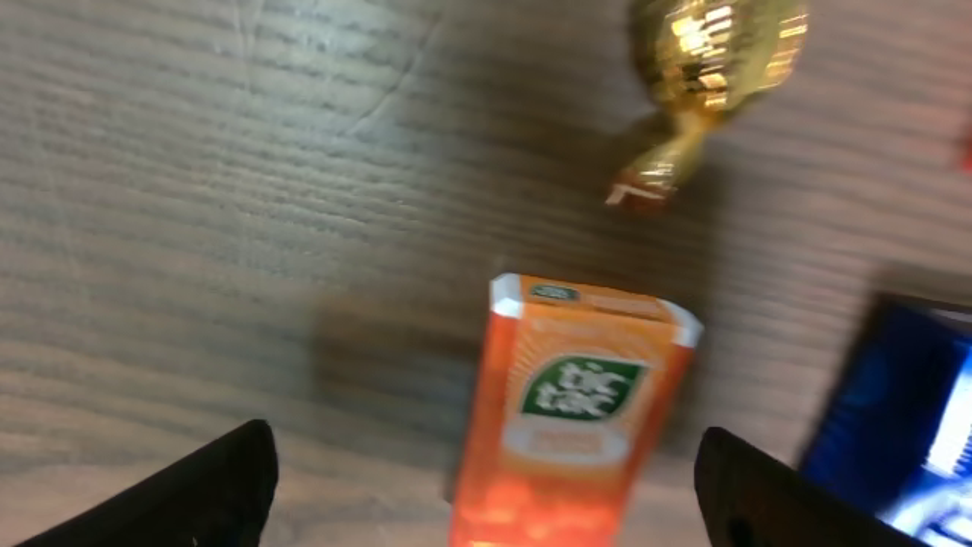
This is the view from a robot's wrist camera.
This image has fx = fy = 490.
The vertical direction in the image that takes the gripper away from the orange mint box seen at (585, 403) is down.
In image coordinates, the orange mint box seen at (585, 403) lies on the following side of the gripper: right.
Toward the orange mint box seen at (585, 403), the gold-wrapped candy seen at (708, 44) must move in the image in this vertical direction: down.
From the camera's view, the gold-wrapped candy seen at (708, 44) is located, with respect to the hand, on the right.
